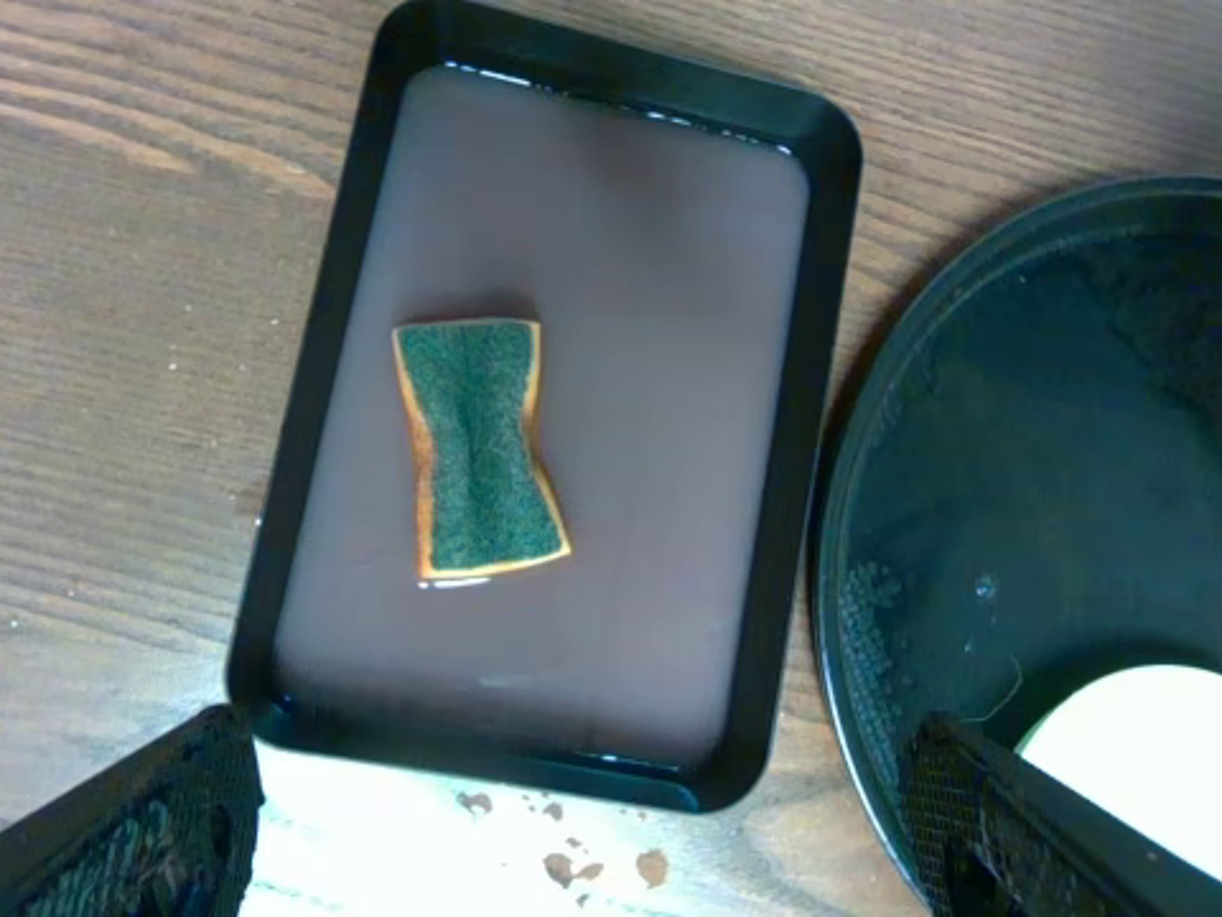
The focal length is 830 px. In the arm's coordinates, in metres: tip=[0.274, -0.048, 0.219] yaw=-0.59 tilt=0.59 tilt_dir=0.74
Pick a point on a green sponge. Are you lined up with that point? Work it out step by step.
Green sponge: pixel (482, 449)
Going straight down, the gripper lands at: (485, 614)
Error right in the image ≈ -0.003 m
Error up in the image ≈ 0.060 m
Image right, in the arm's axes = (cos(yaw), sin(yaw)) = (cos(-0.59), sin(-0.59)) = (0.831, -0.556)
Image up, in the arm's axes = (-sin(yaw), cos(yaw)) = (0.556, 0.831)
Move = error right × image right + error up × image up = -0.003 × (0.831, -0.556) + 0.060 × (0.556, 0.831) = (0.031, 0.052) m
New position = tip + move = (0.274, -0.048) + (0.031, 0.052) = (0.305, 0.004) m
Distance to move = √(0.031² + 0.052²) = 0.061 m
Lined up (within 0.02 m)? 0.061 ≥ 0.02, so no
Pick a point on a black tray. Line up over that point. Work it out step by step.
Black tray: pixel (1034, 434)
Going straight down, the gripper lands at: (485, 614)
Error right in the image ≈ 0.231 m
Error up in the image ≈ 0.075 m
Image right, in the arm's axes = (cos(yaw), sin(yaw)) = (cos(-0.59), sin(-0.59)) = (0.831, -0.556)
Image up, in the arm's axes = (-sin(yaw), cos(yaw)) = (0.556, 0.831)
Move = error right × image right + error up × image up = 0.231 × (0.831, -0.556) + 0.075 × (0.556, 0.831) = (0.234, -0.066) m
New position = tip + move = (0.274, -0.048) + (0.234, -0.066) = (0.508, -0.114) m
Distance to move = √(0.234² + (-0.066)²) = 0.243 m
Already lined up (within 0.02 m)? 0.243 ≥ 0.02, so no
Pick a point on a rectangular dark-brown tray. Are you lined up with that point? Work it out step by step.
Rectangular dark-brown tray: pixel (342, 332)
Going straight down, the gripper lands at: (485, 614)
Error right in the image ≈ -0.057 m
Error up in the image ≈ 0.106 m
Image right, in the arm's axes = (cos(yaw), sin(yaw)) = (cos(-0.59), sin(-0.59)) = (0.831, -0.556)
Image up, in the arm's axes = (-sin(yaw), cos(yaw)) = (0.556, 0.831)
Move = error right × image right + error up × image up = -0.057 × (0.831, -0.556) + 0.106 × (0.556, 0.831) = (0.012, 0.120) m
New position = tip + move = (0.274, -0.048) + (0.012, 0.120) = (0.286, 0.072) m
Distance to move = √(0.012² + 0.120²) = 0.121 m
Lined up (within 0.02 m)? 0.121 ≥ 0.02, so no
